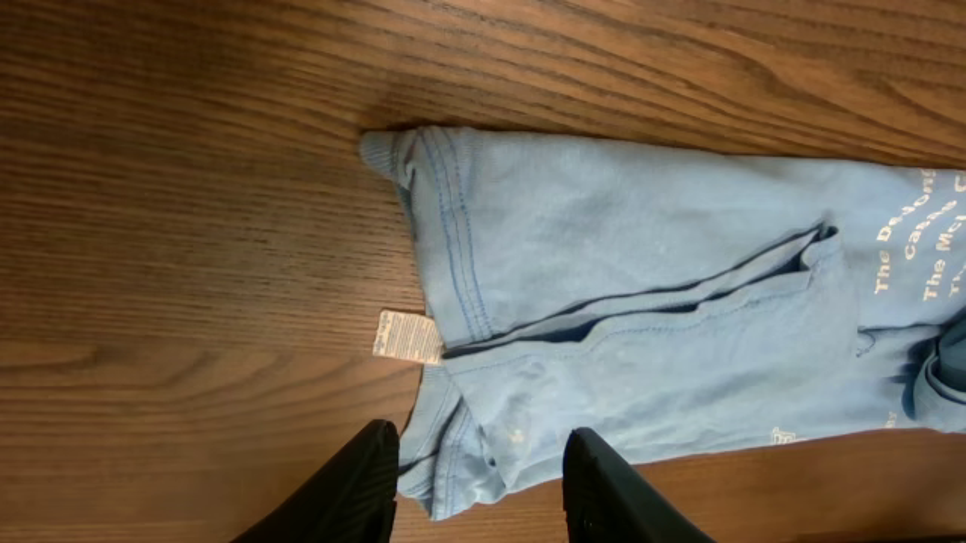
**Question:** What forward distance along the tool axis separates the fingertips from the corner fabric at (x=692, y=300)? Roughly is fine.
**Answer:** 12 cm

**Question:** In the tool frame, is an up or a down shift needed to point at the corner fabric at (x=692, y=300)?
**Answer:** down

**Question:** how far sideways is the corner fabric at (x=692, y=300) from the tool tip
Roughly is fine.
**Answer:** right 9 cm

